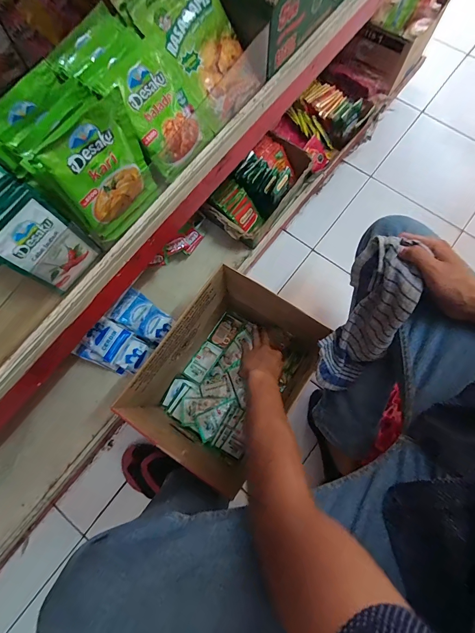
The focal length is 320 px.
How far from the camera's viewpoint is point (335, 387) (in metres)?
0.56

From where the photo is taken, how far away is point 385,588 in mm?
217

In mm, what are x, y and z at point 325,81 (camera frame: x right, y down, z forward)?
(239, -636, 857)

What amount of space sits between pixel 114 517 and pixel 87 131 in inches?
33.10

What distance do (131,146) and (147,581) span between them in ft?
1.27

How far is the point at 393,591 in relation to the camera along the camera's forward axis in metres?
0.21

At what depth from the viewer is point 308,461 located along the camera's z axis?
2.178 feet

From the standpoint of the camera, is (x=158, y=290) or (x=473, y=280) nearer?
(x=473, y=280)

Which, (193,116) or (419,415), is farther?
(419,415)

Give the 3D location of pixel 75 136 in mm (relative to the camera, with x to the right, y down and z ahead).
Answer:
(-131, -146, 256)

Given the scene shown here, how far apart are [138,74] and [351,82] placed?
759 millimetres

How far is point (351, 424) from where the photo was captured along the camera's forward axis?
0.58 metres

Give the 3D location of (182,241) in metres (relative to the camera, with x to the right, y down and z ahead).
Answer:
(-0.130, -0.175, 0.745)

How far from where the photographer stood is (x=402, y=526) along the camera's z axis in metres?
0.32

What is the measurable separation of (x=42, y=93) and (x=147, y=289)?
541 millimetres

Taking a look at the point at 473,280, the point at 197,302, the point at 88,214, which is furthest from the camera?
the point at 197,302

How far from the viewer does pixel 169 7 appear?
13.28 inches

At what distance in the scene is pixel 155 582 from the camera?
265 millimetres

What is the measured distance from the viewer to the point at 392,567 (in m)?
0.30

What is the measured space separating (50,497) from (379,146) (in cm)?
127.5

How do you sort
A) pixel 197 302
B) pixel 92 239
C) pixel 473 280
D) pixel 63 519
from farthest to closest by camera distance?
pixel 63 519 → pixel 197 302 → pixel 473 280 → pixel 92 239

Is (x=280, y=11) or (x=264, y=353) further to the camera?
(x=264, y=353)

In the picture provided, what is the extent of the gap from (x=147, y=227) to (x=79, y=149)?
0.381ft
